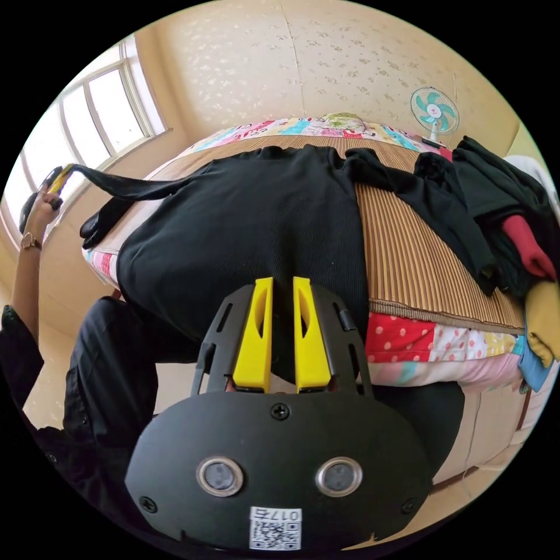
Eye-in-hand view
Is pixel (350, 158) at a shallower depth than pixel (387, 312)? no
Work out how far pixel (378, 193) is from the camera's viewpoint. around 0.294m
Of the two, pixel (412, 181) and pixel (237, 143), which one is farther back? pixel (237, 143)
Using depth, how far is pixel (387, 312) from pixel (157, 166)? around 2.195m
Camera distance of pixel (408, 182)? around 0.266m
